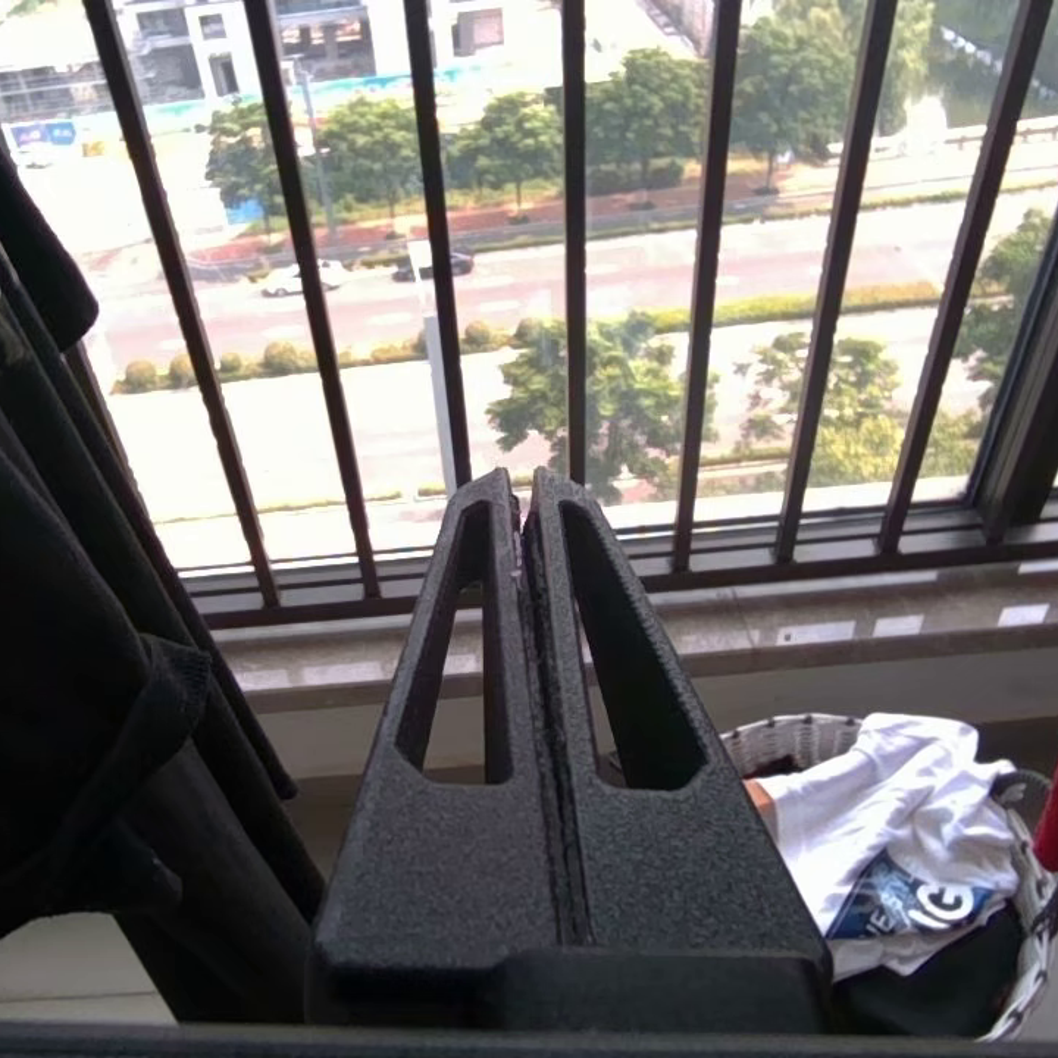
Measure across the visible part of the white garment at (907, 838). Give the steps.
Actual span: about 21.2 cm
Edge pixels: (859, 728), (952, 939)
Span in pixels = sqrt((952 - 859)^2 + (939 - 728)^2) = 231 px
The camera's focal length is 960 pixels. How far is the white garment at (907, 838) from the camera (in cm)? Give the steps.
Depth = focal length * actual span / span in pixels = 960 * 21.2 / 231 = 88.1 cm
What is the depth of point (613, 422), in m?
1.110
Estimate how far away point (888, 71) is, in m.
0.860
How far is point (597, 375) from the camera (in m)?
1.066
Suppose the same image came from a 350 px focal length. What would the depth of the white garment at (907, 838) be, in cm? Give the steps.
Depth = focal length * actual span / span in pixels = 350 * 21.2 / 231 = 32.1 cm
